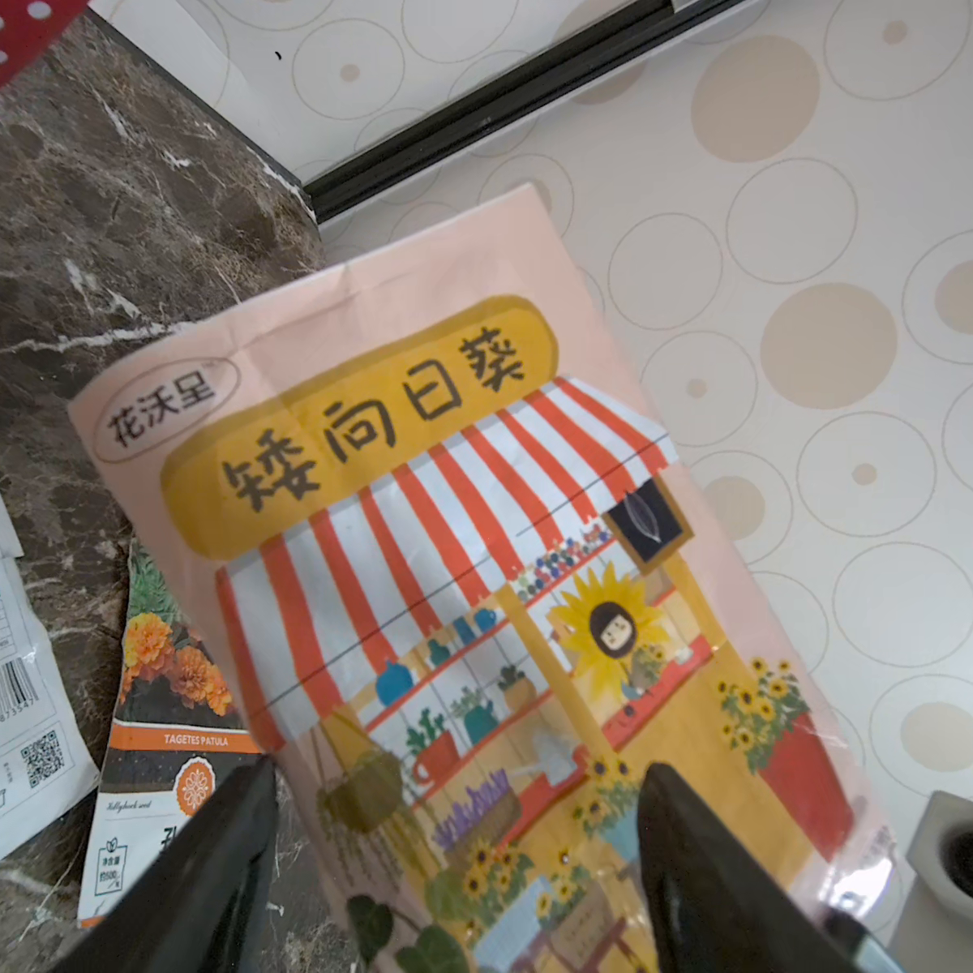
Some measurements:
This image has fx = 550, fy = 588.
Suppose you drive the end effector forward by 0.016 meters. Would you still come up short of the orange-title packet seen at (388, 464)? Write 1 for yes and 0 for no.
1
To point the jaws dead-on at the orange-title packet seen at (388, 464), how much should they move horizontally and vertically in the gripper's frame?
0.011 meters to the left; 0.046 meters up
